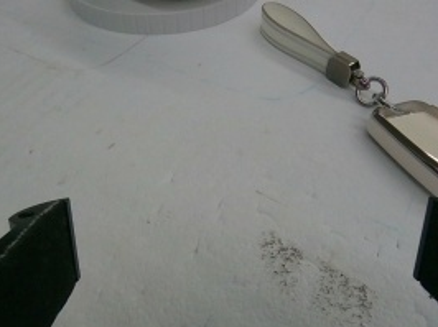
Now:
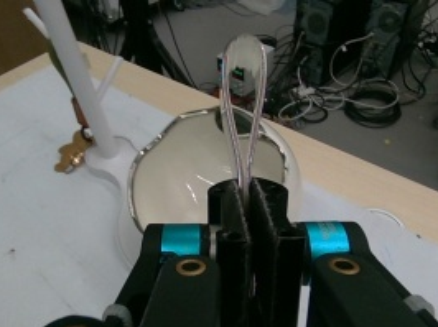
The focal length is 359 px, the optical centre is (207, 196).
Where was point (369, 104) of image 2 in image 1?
hidden
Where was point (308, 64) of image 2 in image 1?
out of view
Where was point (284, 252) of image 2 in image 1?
on the gripper
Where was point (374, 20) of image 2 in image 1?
out of view
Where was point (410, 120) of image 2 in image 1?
hidden
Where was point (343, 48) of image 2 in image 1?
out of view
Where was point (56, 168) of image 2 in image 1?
out of view
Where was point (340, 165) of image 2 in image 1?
out of view
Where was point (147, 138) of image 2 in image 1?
out of view
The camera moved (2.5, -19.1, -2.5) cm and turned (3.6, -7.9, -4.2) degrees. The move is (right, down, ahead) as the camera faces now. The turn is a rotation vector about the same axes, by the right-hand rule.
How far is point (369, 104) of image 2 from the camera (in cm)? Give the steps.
Same point in image 1: hidden, so can't triangulate
Depth ~ 147.3 cm
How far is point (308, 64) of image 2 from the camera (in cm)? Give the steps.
Same point in image 1: out of view, so can't triangulate
Depth ~ 156.1 cm
